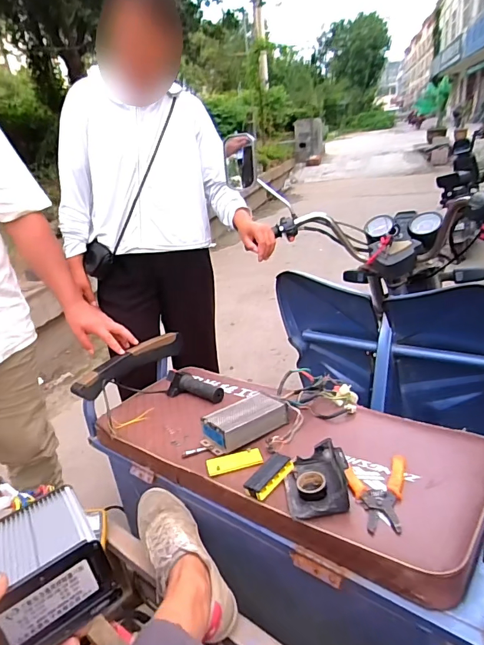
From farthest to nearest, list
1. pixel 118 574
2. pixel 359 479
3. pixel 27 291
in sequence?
pixel 27 291 → pixel 118 574 → pixel 359 479

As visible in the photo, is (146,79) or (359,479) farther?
(146,79)

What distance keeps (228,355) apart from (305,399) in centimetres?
173.2

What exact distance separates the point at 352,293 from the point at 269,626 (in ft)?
2.621

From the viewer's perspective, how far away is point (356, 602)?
58.2 centimetres

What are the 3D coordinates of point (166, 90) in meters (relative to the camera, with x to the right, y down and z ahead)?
(-0.215, -0.661, 1.205)

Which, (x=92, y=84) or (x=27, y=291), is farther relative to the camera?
(x=27, y=291)

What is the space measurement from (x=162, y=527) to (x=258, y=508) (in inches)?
7.86

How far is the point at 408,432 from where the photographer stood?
77.4 cm

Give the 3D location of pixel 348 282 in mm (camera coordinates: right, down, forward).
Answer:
(357, -134, 1424)

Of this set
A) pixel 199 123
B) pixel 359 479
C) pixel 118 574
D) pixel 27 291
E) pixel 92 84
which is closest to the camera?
pixel 359 479

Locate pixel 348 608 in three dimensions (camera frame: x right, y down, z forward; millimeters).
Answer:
(151, 405, 598)

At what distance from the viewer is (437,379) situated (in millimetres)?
1165

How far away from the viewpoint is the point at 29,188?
1006 millimetres

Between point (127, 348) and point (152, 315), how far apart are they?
0.283m

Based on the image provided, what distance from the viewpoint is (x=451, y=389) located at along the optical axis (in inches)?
44.91

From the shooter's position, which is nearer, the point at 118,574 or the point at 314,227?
the point at 118,574

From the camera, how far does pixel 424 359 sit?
117.2 centimetres

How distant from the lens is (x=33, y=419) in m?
1.132

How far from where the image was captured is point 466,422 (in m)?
1.137

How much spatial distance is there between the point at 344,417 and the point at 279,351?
1555 mm

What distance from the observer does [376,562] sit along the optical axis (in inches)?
21.22

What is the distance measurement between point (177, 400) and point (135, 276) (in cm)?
47.3
